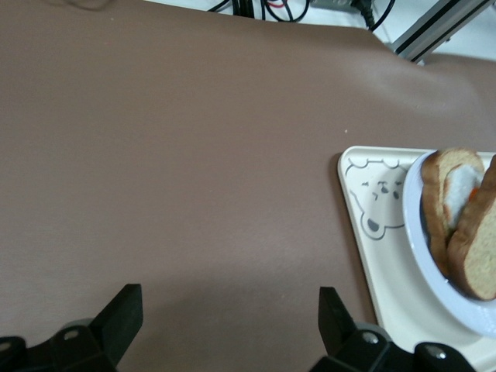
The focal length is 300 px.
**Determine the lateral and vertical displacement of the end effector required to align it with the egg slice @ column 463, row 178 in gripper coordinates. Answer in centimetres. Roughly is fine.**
26 centimetres to the right / 6 centimetres up

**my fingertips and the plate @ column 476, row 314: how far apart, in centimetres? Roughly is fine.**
32 centimetres

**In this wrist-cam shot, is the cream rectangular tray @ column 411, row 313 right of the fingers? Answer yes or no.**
yes

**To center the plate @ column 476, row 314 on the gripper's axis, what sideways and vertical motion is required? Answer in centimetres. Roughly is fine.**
26 centimetres to the right / 9 centimetres down

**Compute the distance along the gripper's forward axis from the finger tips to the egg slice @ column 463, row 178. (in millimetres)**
194 millimetres

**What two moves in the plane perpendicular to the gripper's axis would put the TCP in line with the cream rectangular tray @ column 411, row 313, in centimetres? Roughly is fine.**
18 centimetres to the right / 9 centimetres down

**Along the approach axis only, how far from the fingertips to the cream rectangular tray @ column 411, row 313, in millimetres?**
152 millimetres

